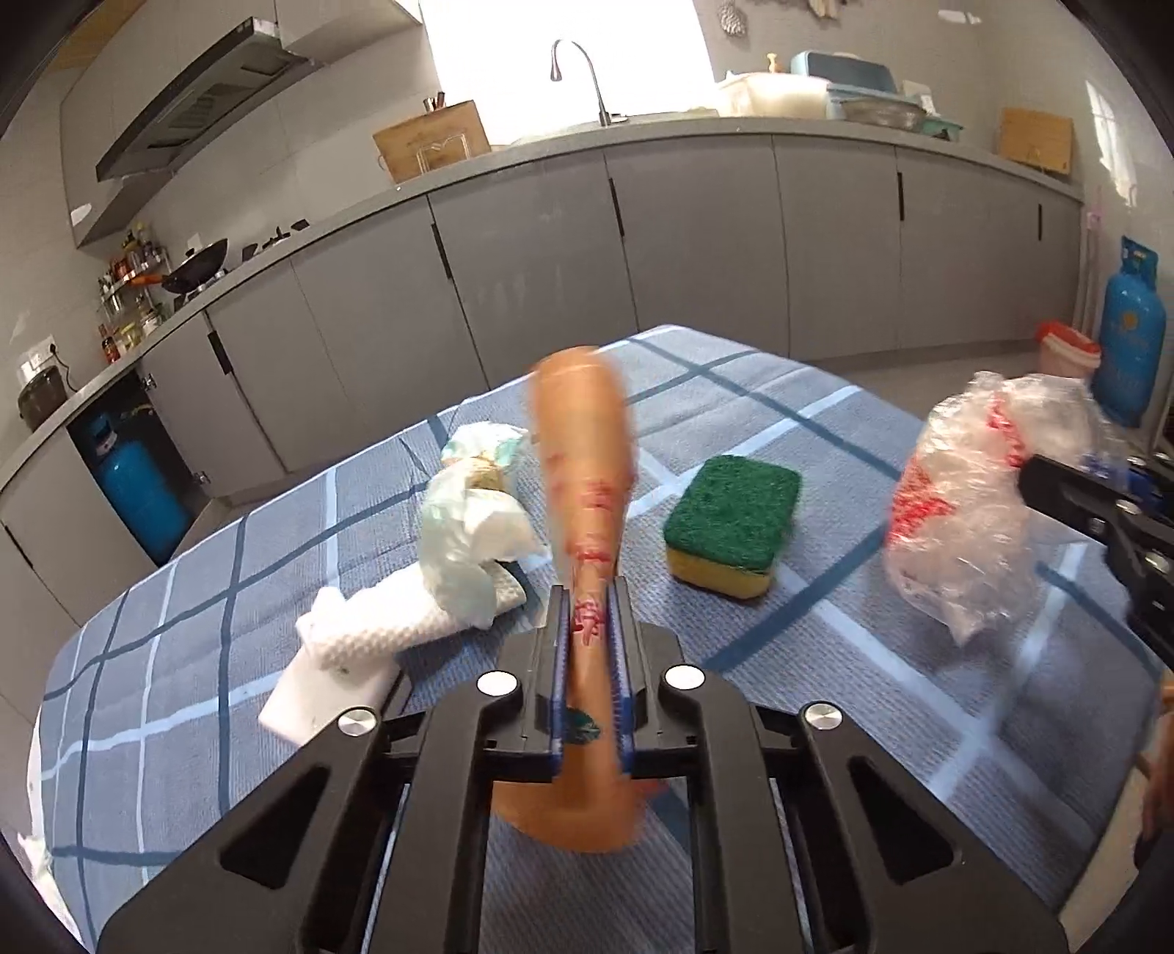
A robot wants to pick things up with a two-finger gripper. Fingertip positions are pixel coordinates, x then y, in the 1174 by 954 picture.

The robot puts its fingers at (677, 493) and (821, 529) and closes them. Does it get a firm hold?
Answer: Yes

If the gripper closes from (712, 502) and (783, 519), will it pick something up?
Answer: No

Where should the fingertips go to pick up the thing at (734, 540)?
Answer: [[663, 517], [811, 557]]

